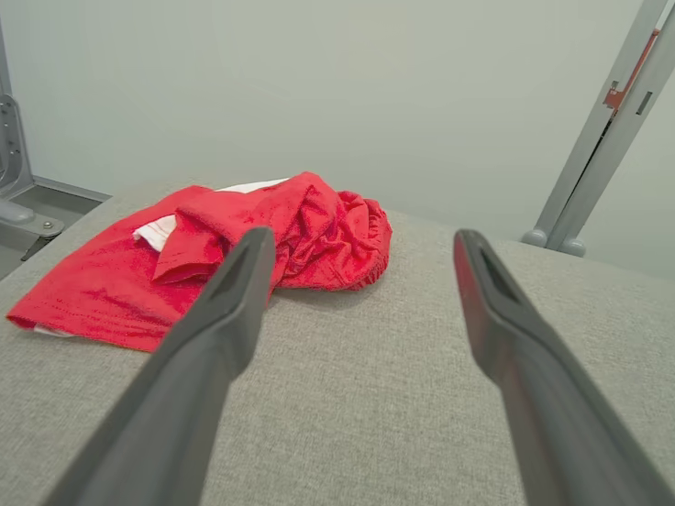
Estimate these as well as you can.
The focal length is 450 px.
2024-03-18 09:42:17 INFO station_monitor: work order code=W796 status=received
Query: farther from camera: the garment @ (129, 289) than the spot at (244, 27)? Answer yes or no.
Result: no
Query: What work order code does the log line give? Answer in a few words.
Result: W796
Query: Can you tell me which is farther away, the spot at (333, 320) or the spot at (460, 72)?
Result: the spot at (460, 72)
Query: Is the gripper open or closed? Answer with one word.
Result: Open
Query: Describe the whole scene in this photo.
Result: A crumpled red piece of clothing with some white showing lies on a grey, fabric-like surface. Two dark grey gripper fingers reach in from the bottom of the view. Behind them is a plain pale wall or panel, with metal frame parts at the left and right.
